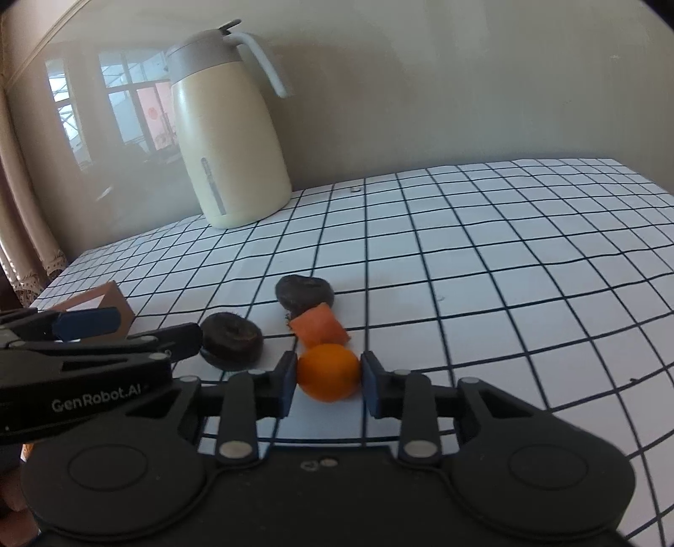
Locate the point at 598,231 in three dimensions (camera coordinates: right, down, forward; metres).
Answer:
(0.258, -0.052, 0.216)

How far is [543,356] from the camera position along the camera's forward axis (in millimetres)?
144

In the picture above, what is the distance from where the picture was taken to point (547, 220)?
0.826 feet

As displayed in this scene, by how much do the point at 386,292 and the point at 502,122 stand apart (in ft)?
1.228

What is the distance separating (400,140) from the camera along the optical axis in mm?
425

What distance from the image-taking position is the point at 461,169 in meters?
0.403

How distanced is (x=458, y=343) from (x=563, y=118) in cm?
47.0

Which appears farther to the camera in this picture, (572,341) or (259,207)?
(259,207)

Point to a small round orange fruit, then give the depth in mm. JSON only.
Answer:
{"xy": [329, 370], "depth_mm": 130}

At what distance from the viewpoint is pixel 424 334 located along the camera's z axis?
183 mm

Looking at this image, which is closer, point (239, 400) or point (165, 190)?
point (239, 400)

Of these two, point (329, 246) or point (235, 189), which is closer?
point (329, 246)

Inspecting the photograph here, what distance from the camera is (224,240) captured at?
1.244ft

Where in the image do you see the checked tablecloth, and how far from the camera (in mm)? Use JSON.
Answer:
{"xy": [506, 261], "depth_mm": 219}

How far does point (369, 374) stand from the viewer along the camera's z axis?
11.3 centimetres

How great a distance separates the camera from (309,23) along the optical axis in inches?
13.08

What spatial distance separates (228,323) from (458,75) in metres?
0.444

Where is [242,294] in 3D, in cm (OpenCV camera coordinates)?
(-7.7, 0.8, 26.8)

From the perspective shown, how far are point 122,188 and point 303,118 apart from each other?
1.267ft
